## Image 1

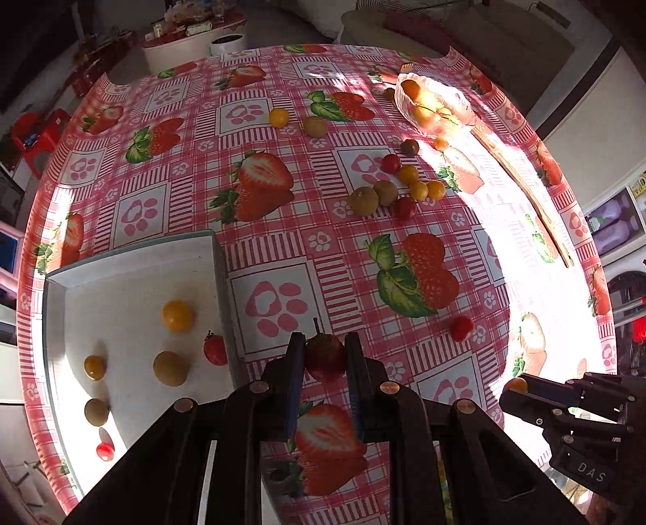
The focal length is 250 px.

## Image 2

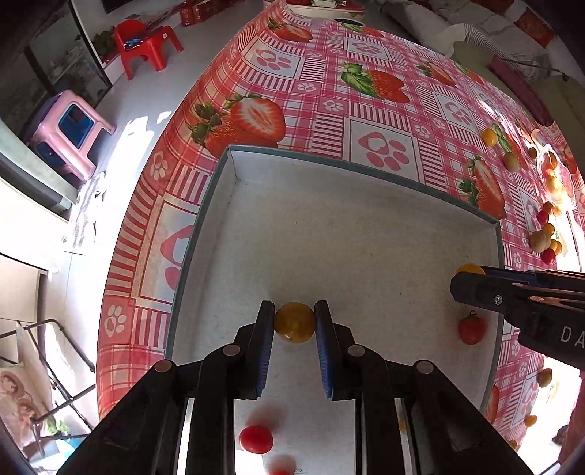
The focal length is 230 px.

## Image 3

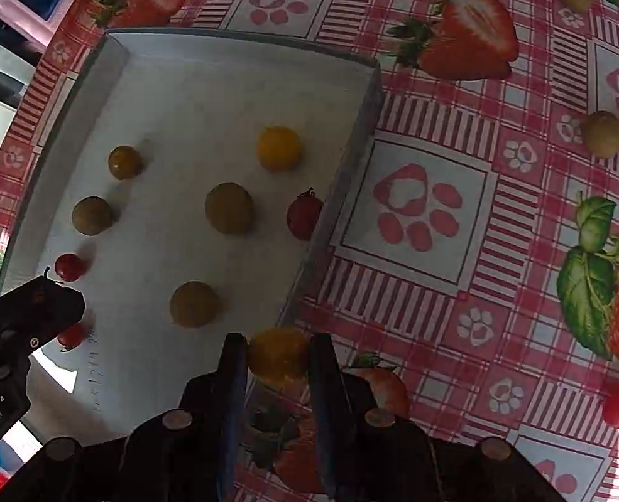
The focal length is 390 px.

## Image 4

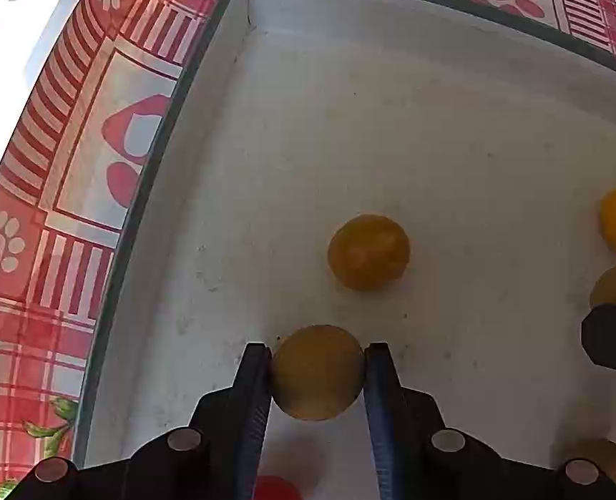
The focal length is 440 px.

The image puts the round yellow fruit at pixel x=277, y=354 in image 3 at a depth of 4.5 inches.
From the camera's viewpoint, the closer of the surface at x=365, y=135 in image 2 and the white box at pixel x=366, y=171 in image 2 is the white box at pixel x=366, y=171 in image 2.
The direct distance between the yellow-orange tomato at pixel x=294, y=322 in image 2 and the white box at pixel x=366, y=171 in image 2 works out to 3.7 inches.
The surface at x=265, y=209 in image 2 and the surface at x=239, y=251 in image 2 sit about 1.3 inches from each other.
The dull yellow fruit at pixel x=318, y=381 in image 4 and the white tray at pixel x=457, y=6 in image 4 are 5.1 inches apart.
